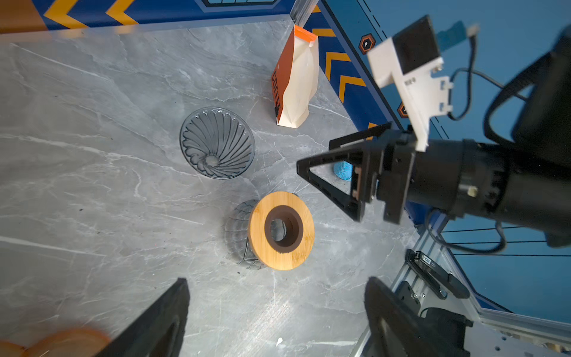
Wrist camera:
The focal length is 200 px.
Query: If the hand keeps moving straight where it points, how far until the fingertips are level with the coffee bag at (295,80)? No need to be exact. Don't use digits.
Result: Three hundred sixty-eight millimetres.
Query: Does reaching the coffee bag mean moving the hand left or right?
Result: Right.
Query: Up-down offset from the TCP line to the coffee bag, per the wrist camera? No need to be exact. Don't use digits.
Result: Sixty-five millimetres up.
